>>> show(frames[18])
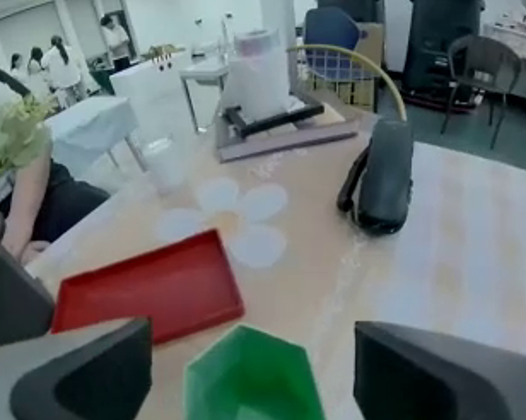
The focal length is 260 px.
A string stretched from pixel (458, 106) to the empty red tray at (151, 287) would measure 2.51 m.
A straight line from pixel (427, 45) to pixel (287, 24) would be 1.18 m long.
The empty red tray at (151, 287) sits 0.25 m from the camera.
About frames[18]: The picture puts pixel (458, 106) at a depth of 1.77 m.
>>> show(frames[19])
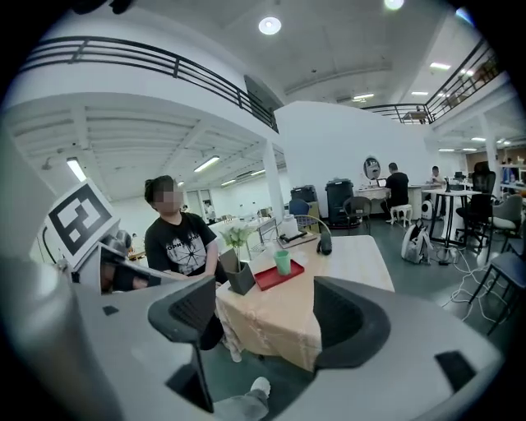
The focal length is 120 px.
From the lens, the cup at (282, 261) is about 0.45 m away.
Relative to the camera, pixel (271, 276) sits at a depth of 0.49 m.
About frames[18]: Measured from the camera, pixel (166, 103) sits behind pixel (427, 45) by 1.71 m.
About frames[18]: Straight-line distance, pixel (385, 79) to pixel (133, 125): 1.68 m.
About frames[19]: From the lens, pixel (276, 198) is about 2.80 m away.
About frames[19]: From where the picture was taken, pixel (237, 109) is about 1.87 m away.
